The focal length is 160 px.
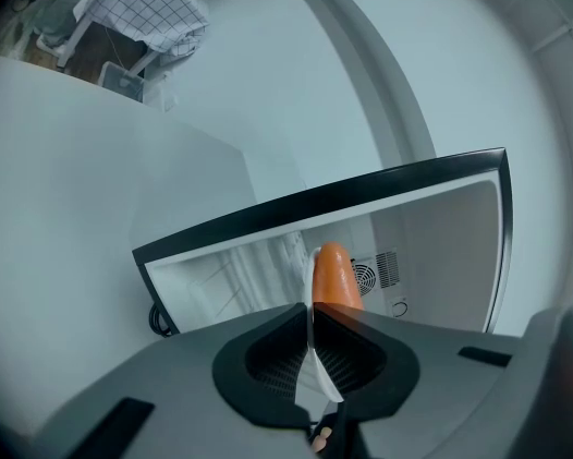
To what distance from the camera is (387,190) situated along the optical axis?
107 mm

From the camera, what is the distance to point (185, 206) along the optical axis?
344 millimetres

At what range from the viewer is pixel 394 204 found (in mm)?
109

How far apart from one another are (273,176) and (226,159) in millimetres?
212

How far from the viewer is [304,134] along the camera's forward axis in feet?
2.065

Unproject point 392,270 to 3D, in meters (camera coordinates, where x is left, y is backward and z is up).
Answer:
(-0.235, -0.317, -0.095)

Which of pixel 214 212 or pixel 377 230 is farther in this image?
pixel 214 212

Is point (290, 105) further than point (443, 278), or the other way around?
point (290, 105)

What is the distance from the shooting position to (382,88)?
51.0 cm

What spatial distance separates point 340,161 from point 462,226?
22.01 inches

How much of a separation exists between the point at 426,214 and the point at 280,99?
73.6 cm

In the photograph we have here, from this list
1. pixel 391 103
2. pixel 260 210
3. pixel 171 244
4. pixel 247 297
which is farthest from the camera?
pixel 391 103

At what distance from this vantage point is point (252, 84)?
0.627 metres

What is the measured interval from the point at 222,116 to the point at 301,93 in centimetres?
38.4

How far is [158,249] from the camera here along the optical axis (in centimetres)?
16.7

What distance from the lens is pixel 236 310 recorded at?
0.316 m

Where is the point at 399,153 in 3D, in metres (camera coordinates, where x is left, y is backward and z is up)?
(-0.467, -0.555, 0.324)

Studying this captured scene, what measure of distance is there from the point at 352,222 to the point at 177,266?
0.315 m

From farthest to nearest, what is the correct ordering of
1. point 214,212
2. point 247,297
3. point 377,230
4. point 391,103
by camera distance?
point 391,103 > point 214,212 > point 247,297 > point 377,230

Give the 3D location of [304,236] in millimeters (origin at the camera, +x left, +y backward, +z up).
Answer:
(-37, -343, -14)

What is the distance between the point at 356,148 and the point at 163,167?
2.145 ft

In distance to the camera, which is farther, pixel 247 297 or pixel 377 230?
pixel 247 297

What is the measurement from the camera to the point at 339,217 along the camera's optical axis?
0.396 ft
